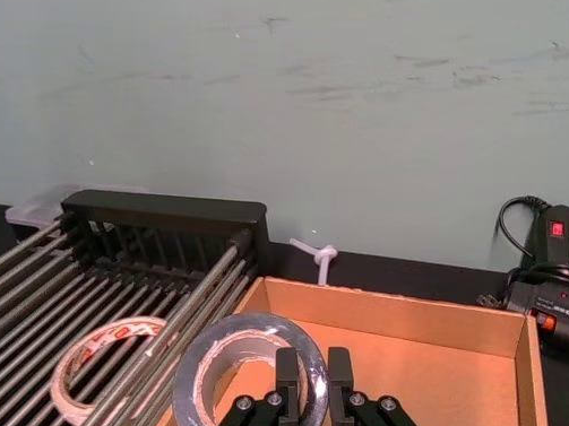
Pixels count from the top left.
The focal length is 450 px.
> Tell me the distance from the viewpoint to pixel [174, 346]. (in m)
~0.270 meters
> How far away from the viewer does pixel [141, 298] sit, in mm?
~409 millimeters
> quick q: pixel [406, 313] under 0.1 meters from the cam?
No
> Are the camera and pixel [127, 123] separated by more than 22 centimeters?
Yes
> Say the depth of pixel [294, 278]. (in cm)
~42.1 centimeters
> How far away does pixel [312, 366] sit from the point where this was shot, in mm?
~175 millimeters
